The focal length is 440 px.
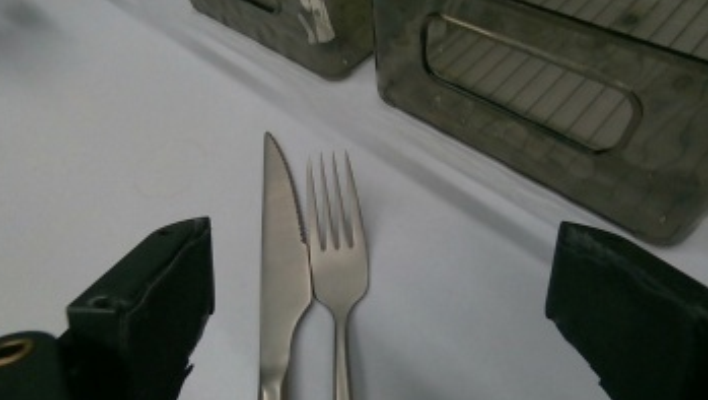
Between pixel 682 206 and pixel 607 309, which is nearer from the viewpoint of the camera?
pixel 607 309

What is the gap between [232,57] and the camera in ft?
0.889

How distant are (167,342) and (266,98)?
19.1 cm

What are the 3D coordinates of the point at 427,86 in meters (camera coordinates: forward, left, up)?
(0.198, -0.032, 0.050)

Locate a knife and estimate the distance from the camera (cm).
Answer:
[280, 271], 18.3 cm

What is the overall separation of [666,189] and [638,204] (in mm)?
13

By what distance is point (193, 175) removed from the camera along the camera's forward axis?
22.2 cm

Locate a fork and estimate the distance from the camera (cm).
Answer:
[337, 260], 18.3 cm

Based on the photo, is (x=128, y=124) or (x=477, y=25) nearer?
(x=477, y=25)

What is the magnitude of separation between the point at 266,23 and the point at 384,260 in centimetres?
15.5

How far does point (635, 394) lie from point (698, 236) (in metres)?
0.124

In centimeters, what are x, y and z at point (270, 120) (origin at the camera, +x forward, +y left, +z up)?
(23.5, 4.5, 4.2)

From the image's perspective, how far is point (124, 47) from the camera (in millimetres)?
296

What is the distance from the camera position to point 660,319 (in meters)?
0.069

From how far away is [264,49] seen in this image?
27.0 centimetres

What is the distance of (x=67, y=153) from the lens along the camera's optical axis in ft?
0.803

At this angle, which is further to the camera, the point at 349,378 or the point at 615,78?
the point at 349,378

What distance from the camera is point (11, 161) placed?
9.79 inches

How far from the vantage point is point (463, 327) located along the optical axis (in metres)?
0.161
